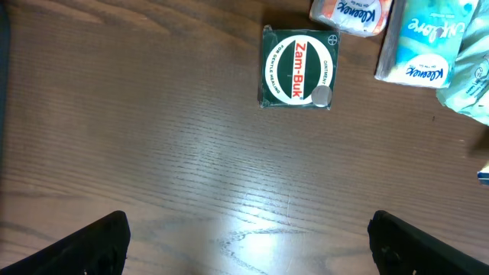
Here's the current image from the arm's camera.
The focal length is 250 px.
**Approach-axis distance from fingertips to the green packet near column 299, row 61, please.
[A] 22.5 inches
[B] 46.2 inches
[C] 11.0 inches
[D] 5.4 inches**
[D]

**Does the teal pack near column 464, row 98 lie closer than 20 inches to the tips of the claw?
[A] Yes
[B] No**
[A]

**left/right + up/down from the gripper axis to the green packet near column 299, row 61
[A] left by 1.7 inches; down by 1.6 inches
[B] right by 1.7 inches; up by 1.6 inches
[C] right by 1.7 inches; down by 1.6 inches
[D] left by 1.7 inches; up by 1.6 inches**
[B]

